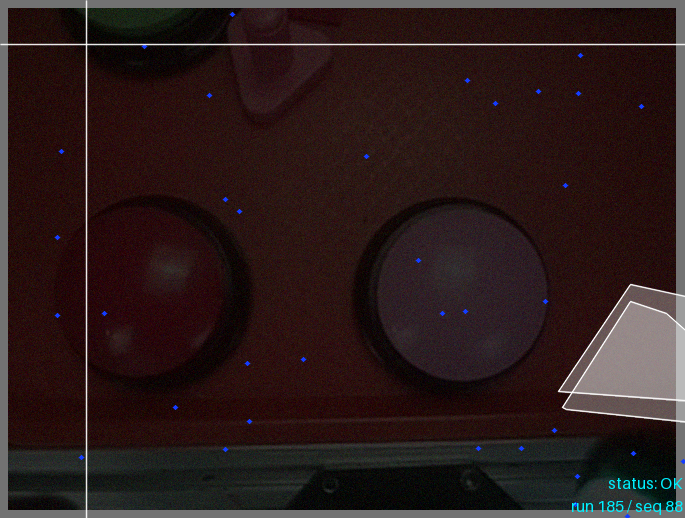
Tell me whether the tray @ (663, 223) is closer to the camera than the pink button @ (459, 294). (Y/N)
N
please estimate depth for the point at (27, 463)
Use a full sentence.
The point at (27, 463) lies at roughly 277 millimeters from the camera.
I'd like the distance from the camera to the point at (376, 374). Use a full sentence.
The camera sees the point at (376, 374) at a depth of 287 millimeters.
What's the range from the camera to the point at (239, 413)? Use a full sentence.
The z-distance from the camera to the point at (239, 413) is 275 millimeters.
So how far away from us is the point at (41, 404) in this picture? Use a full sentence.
Along the camera's viewing axis, the point at (41, 404) is 282 millimeters out.
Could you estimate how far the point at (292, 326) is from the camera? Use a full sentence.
The point at (292, 326) appears at a camera distance of 290 millimeters.
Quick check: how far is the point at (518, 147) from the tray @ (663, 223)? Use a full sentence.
The distance separating the point at (518, 147) and the tray @ (663, 223) is roughly 78 millimeters.
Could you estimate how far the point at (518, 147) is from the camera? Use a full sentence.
The depth of the point at (518, 147) is 298 millimeters.
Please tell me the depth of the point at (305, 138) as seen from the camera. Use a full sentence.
Seen from the camera, the point at (305, 138) lies at a depth of 298 millimeters.
